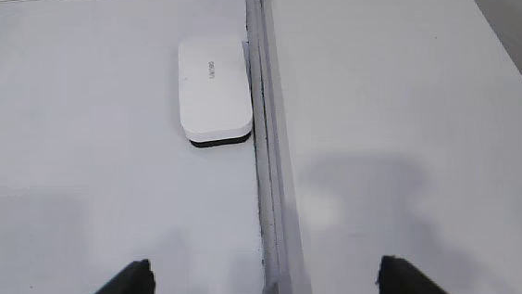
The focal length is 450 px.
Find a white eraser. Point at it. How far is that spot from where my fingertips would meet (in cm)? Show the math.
Where the fingertips would meet: pixel (264, 287), depth: about 12.1 cm
White eraser: pixel (214, 88), depth: about 39.6 cm
Ahead = object depth - fingertip depth = 39.6 - 12.1 = 27.5 cm
Right of the fingertips: about -4.6 cm
Down from the fingertips: about -11.6 cm
Straight-line distance = sqrt(ahead^2 + right^2 + down^2) = sqrt(27.5^2 + (-4.6)^2 + (-11.6)^2) = 30.2 cm
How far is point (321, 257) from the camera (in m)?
0.35
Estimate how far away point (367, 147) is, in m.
0.41
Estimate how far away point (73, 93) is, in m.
0.45
